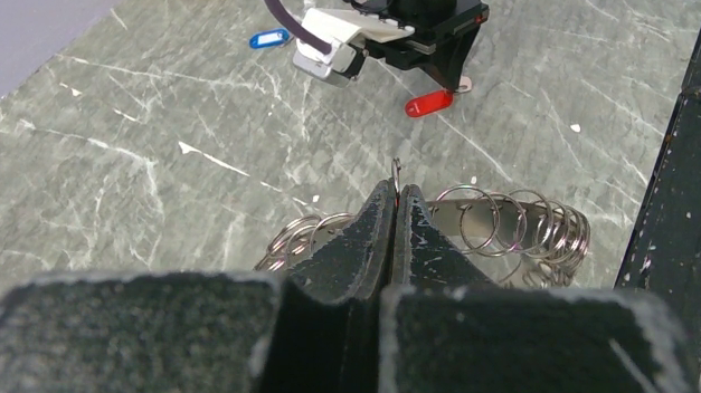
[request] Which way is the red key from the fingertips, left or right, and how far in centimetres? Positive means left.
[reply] -1.6
